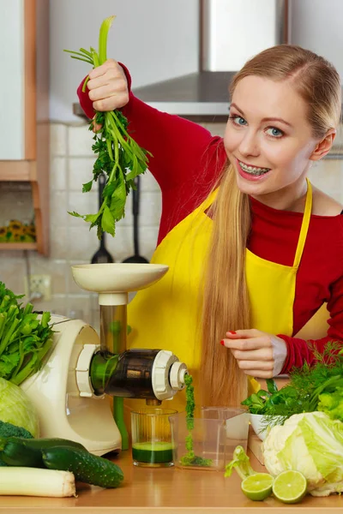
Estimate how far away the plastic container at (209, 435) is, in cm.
146.4
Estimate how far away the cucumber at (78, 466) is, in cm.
134.9
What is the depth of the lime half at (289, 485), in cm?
132.2
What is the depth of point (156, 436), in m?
1.488
